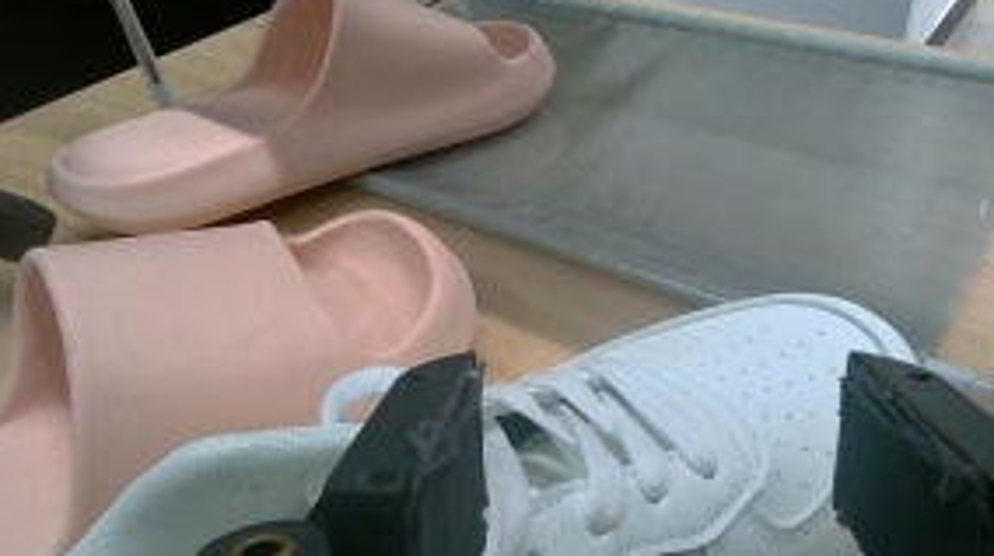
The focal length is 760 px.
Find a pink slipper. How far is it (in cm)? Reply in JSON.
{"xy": [379, 82], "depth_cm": 37.2}
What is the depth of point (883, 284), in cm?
30.6
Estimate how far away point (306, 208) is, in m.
0.384
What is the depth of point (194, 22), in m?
1.143
